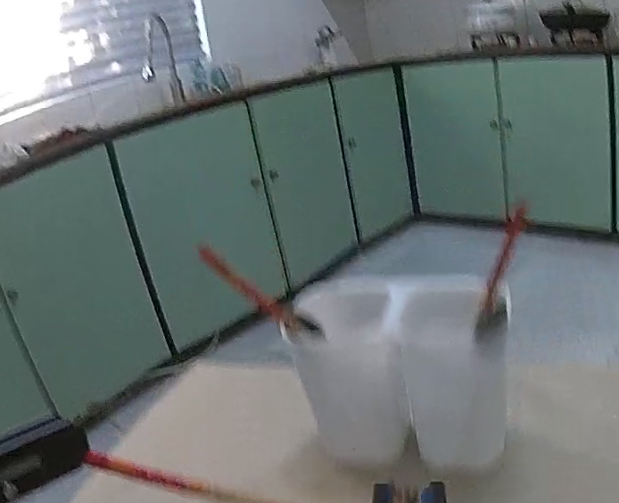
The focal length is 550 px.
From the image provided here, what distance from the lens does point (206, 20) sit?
7.338ft

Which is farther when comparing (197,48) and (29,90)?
(197,48)

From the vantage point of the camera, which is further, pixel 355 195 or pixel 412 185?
pixel 412 185

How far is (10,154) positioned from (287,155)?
935 millimetres

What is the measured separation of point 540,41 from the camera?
2276mm

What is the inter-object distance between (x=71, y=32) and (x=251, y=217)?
3.406 feet

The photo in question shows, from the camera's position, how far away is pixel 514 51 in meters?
1.931

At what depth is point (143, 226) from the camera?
155.0 centimetres

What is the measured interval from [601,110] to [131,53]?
1.788 meters

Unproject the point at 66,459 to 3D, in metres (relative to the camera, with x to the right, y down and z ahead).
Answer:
(-0.087, 0.066, 0.167)

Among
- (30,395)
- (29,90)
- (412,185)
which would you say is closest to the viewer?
(30,395)

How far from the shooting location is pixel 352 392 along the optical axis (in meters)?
0.360

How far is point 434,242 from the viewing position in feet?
7.394

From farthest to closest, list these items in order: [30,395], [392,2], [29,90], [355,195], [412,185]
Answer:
[392,2] > [412,185] > [355,195] > [29,90] > [30,395]

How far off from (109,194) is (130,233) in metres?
0.131

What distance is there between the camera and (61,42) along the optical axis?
1.808m

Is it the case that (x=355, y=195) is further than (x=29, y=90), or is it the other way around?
(x=355, y=195)

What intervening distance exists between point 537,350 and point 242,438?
1109 mm

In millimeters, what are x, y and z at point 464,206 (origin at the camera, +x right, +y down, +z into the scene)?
(673, -210, 2356)

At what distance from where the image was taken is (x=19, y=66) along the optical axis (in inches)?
67.19

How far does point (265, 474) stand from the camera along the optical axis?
40.5 centimetres

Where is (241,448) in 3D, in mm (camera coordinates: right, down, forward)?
(-62, 165, 446)

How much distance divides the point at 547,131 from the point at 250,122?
3.642 feet
